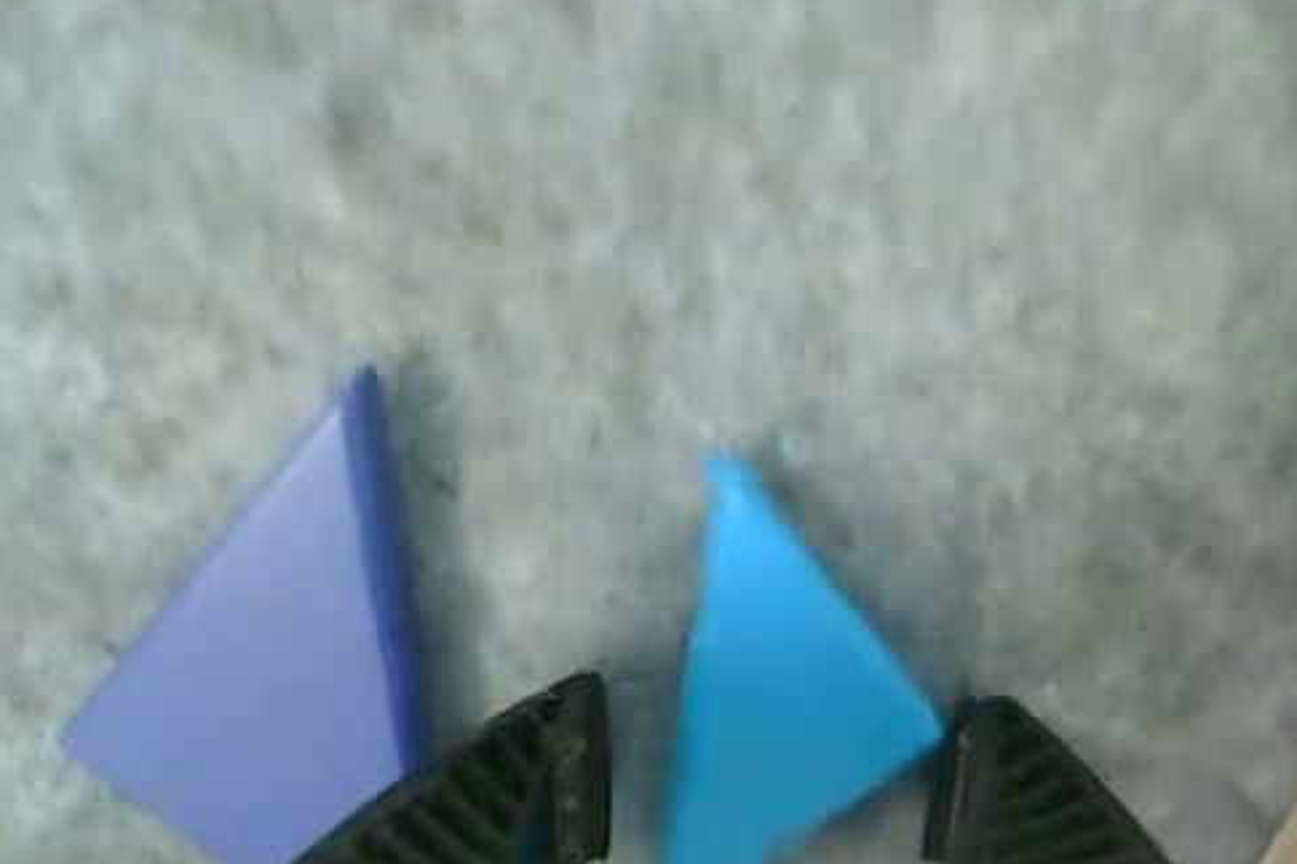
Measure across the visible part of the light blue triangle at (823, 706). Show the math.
Real span ≈ 2.6 cm
Edge pixels: (682, 689), (937, 720)
Span in pixels = sqrt((937 - 682)^2 + (720 - 689)^2) = 257 px
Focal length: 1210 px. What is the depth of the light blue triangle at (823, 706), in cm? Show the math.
Depth = focal length * real span / span in pixels = 1210 * 2.6 / 257 = 12.2 cm
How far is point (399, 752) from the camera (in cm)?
12.8
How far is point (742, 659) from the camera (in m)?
0.12
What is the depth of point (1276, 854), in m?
0.13
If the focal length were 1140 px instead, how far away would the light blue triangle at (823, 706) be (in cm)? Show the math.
Depth = focal length * real span / span in pixels = 1140 * 2.6 / 257 = 11.5 cm
